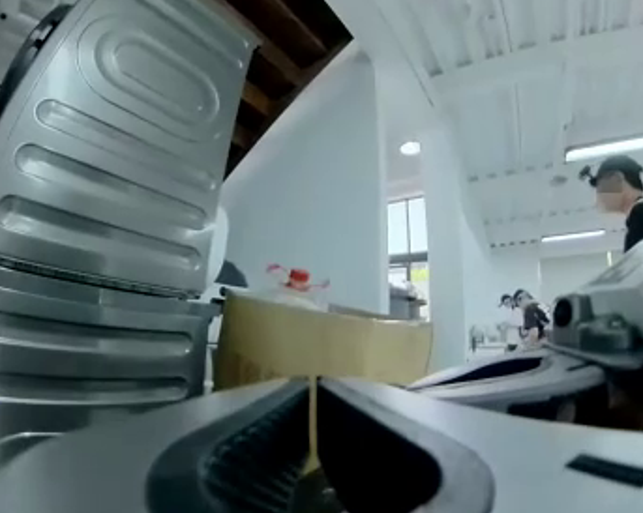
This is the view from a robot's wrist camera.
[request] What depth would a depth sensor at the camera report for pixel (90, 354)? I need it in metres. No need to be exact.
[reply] 0.4 m
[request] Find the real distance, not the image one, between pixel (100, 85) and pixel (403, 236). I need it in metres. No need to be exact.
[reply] 4.1 m
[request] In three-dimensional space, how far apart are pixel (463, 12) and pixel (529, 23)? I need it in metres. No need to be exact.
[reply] 0.5 m
